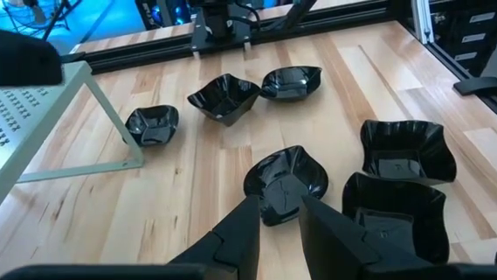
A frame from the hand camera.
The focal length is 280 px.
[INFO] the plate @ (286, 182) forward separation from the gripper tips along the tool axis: 19.0 centimetres
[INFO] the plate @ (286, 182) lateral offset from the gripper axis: right by 2.4 centimetres
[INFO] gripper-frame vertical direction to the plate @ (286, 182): down
